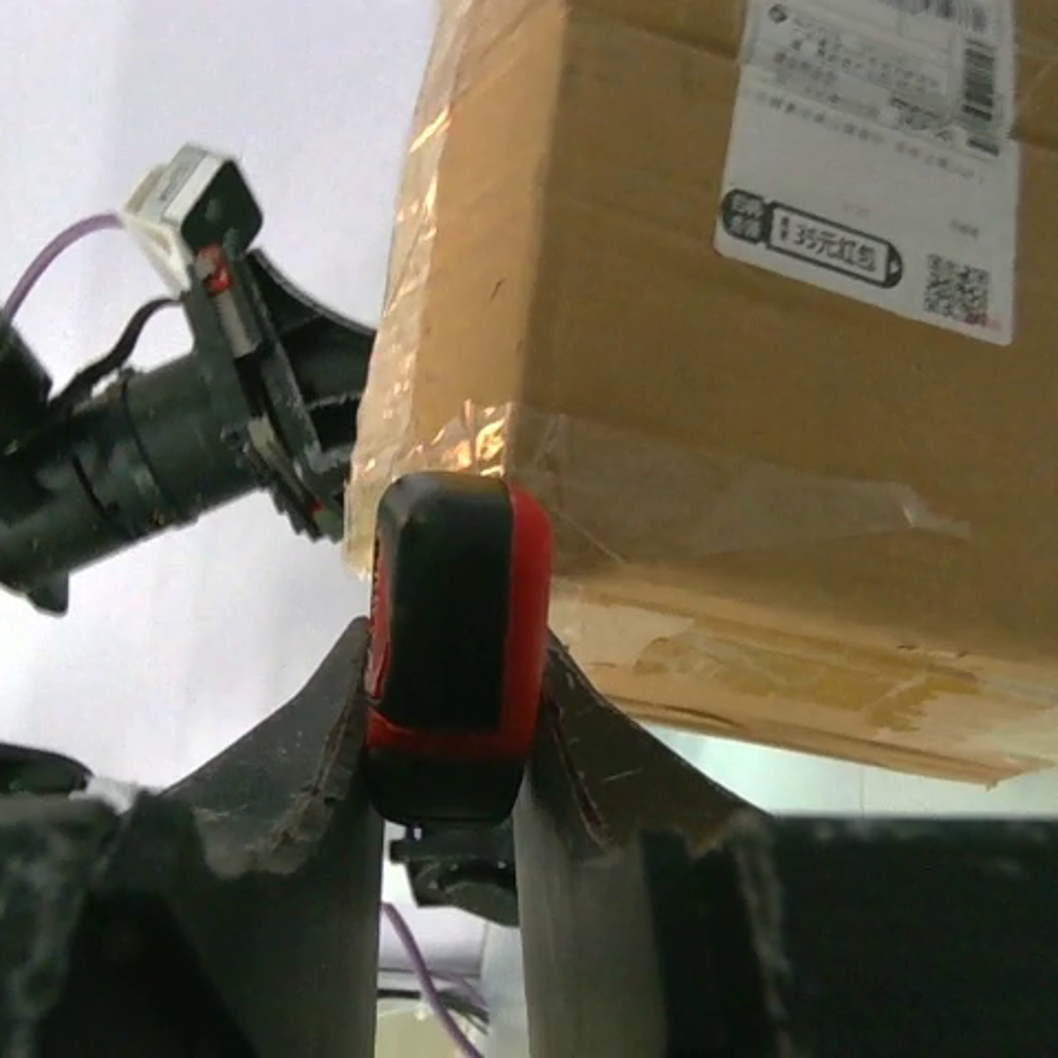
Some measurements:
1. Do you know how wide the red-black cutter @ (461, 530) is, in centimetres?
1.9 centimetres.
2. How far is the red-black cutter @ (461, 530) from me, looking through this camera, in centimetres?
10.0 centimetres.
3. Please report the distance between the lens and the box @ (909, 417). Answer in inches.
8.0 inches.
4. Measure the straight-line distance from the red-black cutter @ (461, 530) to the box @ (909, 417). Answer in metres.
0.145 metres.
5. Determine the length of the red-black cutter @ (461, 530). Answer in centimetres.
4.0 centimetres.
